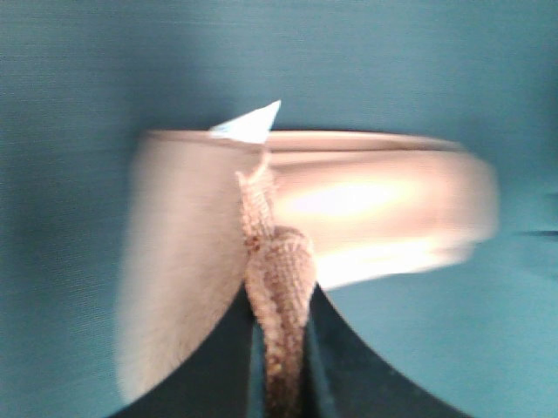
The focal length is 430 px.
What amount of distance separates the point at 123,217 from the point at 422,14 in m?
0.252

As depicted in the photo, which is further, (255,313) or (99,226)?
(99,226)

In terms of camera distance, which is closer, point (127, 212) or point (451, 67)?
point (127, 212)

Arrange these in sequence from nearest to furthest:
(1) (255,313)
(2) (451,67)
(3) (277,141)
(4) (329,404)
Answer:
(4) (329,404) < (1) (255,313) < (3) (277,141) < (2) (451,67)

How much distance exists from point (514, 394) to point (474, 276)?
0.134 metres

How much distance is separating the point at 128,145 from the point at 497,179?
0.985ft

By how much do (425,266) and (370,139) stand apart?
0.385 ft

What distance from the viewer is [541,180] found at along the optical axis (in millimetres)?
396

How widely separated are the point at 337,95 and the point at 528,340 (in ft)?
1.004

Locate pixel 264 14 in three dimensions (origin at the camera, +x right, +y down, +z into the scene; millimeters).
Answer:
(-8, -106, 262)

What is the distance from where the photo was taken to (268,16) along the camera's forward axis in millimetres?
263

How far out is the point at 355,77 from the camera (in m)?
0.296

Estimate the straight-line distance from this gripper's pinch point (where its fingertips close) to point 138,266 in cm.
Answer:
13.6

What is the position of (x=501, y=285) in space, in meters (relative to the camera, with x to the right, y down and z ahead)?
(0.198, 0.084, 0.383)

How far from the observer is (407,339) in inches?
13.33

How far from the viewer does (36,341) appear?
0.220 metres

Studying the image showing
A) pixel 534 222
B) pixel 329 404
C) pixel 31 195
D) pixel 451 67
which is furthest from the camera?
pixel 534 222

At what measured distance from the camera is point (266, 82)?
266 mm

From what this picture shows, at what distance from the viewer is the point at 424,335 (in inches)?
13.63

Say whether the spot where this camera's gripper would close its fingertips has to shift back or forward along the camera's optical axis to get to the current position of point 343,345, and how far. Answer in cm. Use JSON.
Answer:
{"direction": "back", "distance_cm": 4.0}

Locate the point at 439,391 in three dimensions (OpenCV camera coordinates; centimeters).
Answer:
(13.4, 16.7, 35.9)

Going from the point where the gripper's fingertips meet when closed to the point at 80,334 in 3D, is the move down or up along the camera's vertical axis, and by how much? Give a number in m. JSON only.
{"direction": "down", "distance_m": 0.045}

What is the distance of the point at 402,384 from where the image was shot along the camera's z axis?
0.068 meters

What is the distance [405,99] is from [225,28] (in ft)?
0.472

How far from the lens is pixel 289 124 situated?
10.85 inches

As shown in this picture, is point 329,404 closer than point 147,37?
Yes

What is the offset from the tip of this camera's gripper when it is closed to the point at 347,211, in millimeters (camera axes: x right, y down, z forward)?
(46, -18, 160)
